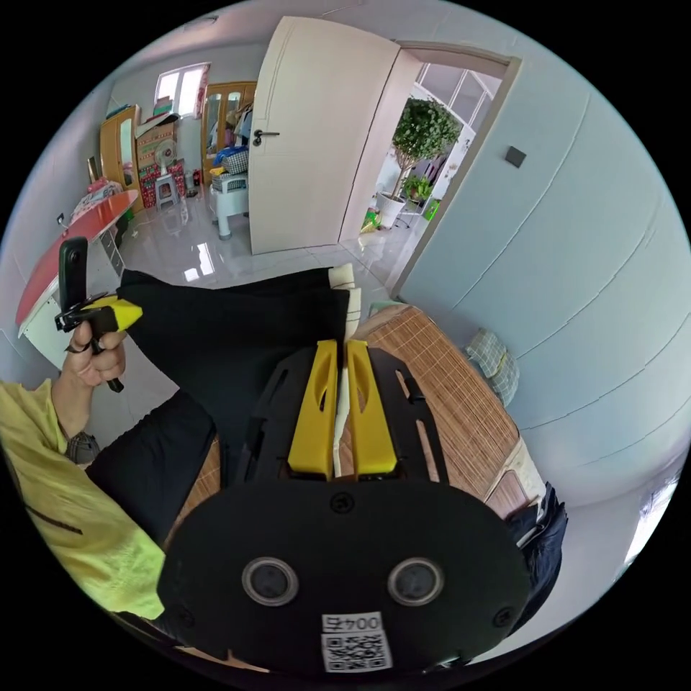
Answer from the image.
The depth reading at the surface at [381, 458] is 0.062 metres.
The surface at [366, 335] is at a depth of 0.685 metres.
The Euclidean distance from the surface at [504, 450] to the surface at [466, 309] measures 0.894 metres.
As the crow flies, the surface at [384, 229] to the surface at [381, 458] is 2.817 metres.
